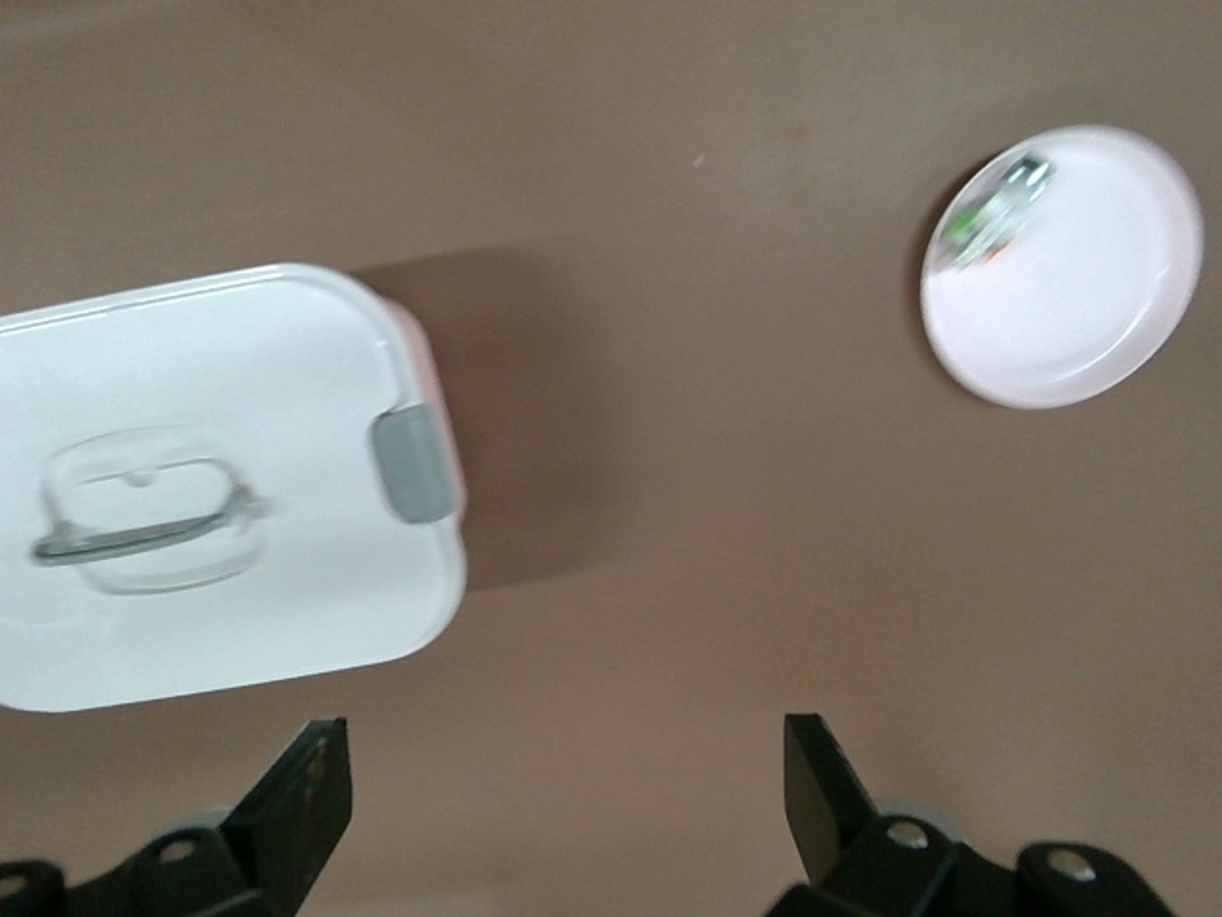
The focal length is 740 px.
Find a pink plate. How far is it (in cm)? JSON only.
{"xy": [1064, 268], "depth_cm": 51.9}
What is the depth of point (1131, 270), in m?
0.516
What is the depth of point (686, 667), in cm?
61.7
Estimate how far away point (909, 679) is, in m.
0.616
